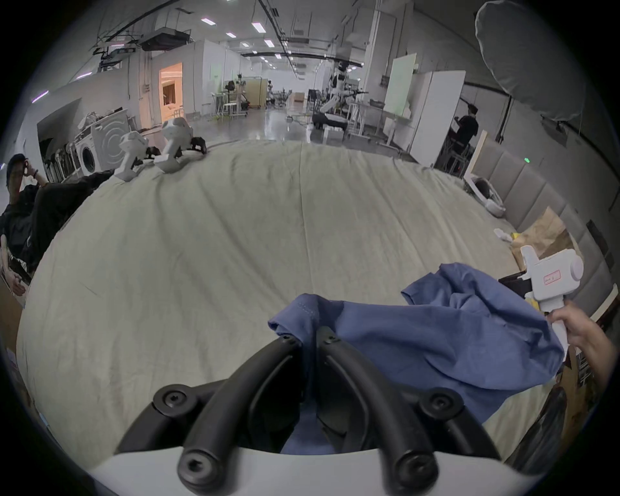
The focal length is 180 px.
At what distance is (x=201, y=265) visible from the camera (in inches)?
9.28

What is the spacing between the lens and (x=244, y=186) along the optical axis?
39.9 cm

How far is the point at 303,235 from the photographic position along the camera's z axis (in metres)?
0.308

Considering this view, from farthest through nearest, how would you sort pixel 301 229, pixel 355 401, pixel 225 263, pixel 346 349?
pixel 301 229, pixel 225 263, pixel 346 349, pixel 355 401

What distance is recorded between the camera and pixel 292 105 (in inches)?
188.78

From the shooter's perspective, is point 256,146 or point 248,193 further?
point 256,146

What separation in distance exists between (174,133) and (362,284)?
699 millimetres

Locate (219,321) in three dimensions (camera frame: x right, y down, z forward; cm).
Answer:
(-10.6, 8.5, 18.8)

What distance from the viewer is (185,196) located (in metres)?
0.352

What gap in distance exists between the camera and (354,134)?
10.069 feet

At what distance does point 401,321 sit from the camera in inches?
6.24

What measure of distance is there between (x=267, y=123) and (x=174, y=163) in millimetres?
3957

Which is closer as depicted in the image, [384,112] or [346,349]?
[346,349]

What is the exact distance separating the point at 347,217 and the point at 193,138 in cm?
62.9

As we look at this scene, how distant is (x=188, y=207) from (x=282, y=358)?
1.229 ft

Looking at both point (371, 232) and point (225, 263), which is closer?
point (225, 263)

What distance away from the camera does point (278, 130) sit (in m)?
3.037

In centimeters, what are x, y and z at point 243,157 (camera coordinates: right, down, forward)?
(-22.0, -30.5, 53.7)

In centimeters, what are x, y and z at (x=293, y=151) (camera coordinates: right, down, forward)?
(-6.1, -36.0, 61.3)

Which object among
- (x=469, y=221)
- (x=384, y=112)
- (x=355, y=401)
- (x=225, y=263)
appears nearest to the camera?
(x=355, y=401)

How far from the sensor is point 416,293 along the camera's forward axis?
236mm

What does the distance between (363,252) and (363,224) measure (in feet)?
0.257

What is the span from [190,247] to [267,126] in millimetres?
4010
